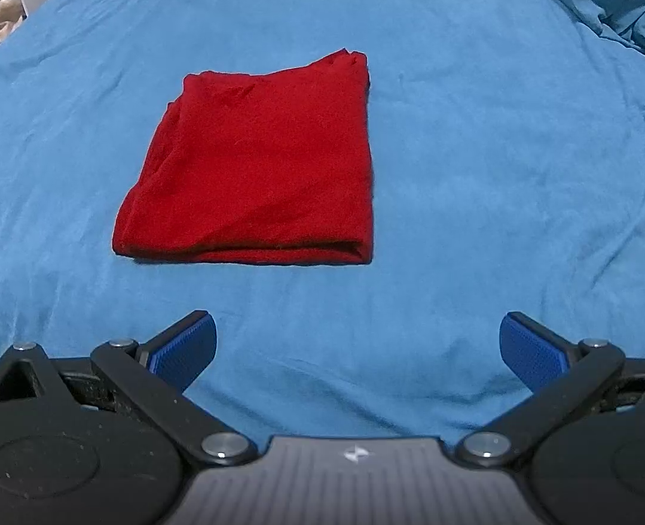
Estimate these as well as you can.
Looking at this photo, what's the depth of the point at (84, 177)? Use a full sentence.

The point at (84, 177) appears at a camera distance of 46.9 centimetres.

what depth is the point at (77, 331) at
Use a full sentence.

Relative to the camera, the point at (77, 331) sits at a depth of 34.8 centimetres.

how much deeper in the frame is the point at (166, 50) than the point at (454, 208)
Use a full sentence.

The difference in camera distance, the point at (166, 50) minus the point at (454, 208), is 24.9 centimetres.

